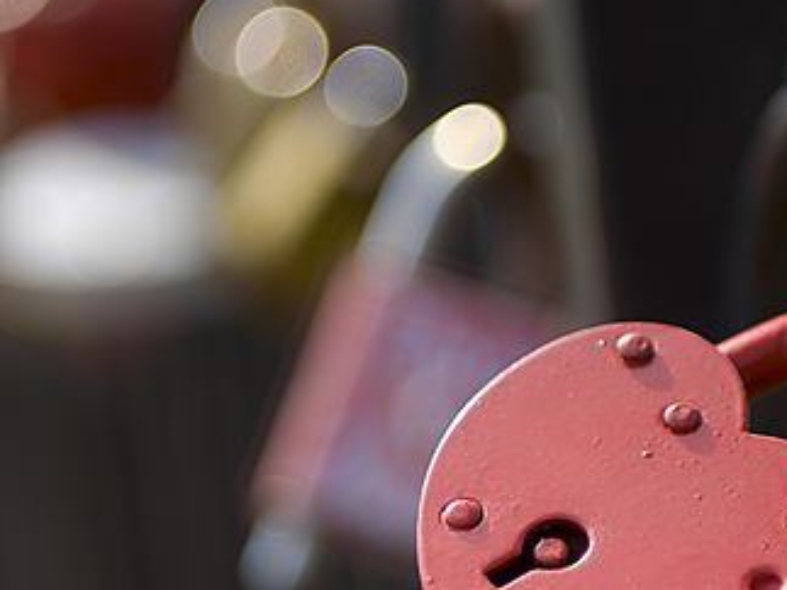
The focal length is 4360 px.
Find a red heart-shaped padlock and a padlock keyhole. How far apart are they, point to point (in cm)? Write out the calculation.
Red heart-shaped padlock: at (668, 530), depth ≈ 48.8 cm
Padlock keyhole: at (542, 552), depth ≈ 48.9 cm
Gap in the image plane ≈ 1.4 cm
Depth gap = 48.9 − 48.8 = 0.1 cm
Straight-line distance = √(gap in the image plane² + depth gap²) = √(1.4² + 0.1²) = 1.4 cm
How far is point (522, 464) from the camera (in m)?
0.497
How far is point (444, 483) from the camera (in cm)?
50.0
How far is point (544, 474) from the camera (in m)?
0.496
